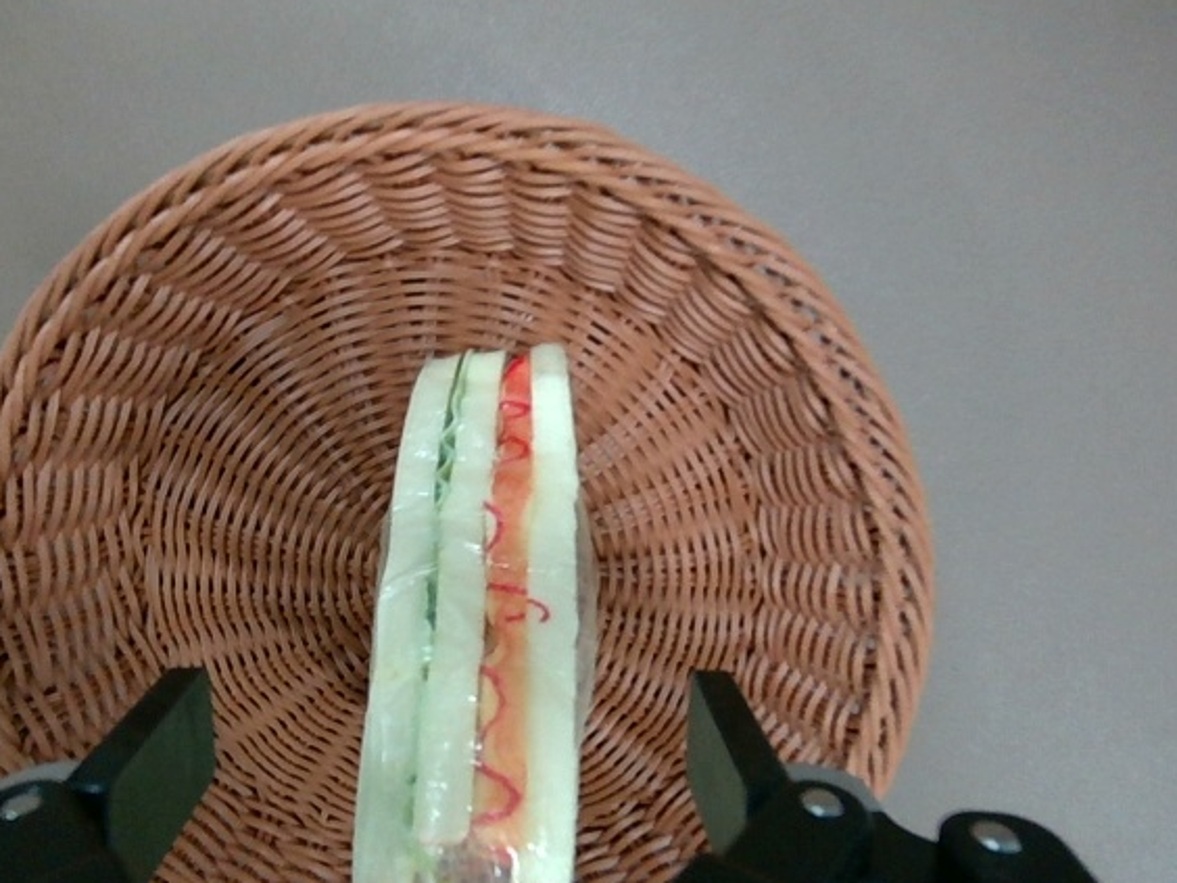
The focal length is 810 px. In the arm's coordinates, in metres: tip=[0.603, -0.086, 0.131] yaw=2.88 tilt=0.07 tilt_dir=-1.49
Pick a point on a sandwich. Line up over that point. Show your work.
Sandwich: pixel (481, 621)
Where the gripper would land: (468, 628)
Offset right in the image: about 0.003 m
Offset up in the image: about 0.001 m
Image right, in the arm's axes = (cos(yaw), sin(yaw)) = (cos(2.88), sin(2.88)) = (-0.966, 0.259)
Image up, in the arm's axes = (-sin(yaw), cos(yaw)) = (-0.259, -0.966)
Move = offset right * image right + offset up * image up = 0.003 * (-0.966, 0.259) + 0.001 * (-0.259, -0.966) = (-0.003, 0.000) m
New position = tip + move = (0.603, -0.086) + (-0.003, 0.000) = (0.600, -0.086) m
Length of the move = sqrt((-0.003)^2 + 0.000^2) = 0.003 m
Lined up before the move (within 0.02 m)? 0.003 < 0.02, so yes
